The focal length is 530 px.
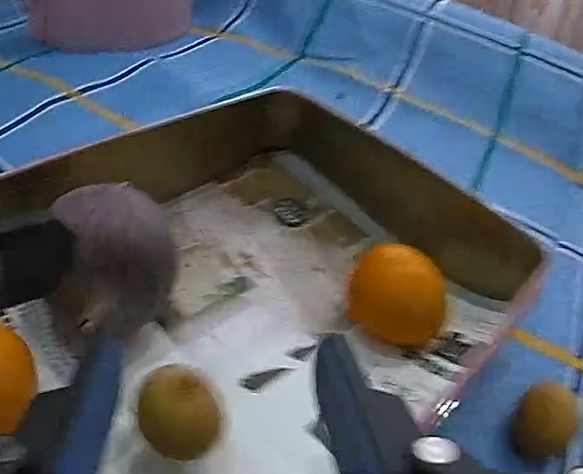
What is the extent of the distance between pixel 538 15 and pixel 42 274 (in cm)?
174.8

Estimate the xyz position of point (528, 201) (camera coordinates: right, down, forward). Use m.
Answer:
(0.141, -0.019, 0.291)

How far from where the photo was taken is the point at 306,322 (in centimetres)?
19.9

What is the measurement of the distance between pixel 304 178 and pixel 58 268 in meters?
0.165

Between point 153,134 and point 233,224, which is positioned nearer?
point 153,134

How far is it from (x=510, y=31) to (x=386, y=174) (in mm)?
225

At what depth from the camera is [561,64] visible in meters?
0.341

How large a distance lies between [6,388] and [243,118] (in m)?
0.159

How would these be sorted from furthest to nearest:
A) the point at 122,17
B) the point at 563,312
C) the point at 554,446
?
1. the point at 122,17
2. the point at 563,312
3. the point at 554,446

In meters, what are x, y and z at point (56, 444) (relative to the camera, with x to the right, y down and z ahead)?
(-0.037, 0.035, 0.076)

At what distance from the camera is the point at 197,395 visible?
5.62 inches

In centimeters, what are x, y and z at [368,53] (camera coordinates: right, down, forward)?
(6.0, -13.5, 37.7)

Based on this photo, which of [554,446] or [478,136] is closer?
[554,446]

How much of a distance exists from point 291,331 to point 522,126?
24.0 cm

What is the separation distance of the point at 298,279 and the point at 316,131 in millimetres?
75

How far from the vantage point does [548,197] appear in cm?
29.7

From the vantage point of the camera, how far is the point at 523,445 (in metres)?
0.164

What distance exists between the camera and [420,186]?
0.218 meters

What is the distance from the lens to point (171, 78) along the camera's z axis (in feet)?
1.102

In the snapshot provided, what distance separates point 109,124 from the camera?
0.280 meters

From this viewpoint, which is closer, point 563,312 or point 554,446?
point 554,446

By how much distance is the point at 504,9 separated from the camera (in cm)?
134.3

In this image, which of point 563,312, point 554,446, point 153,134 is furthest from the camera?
point 563,312
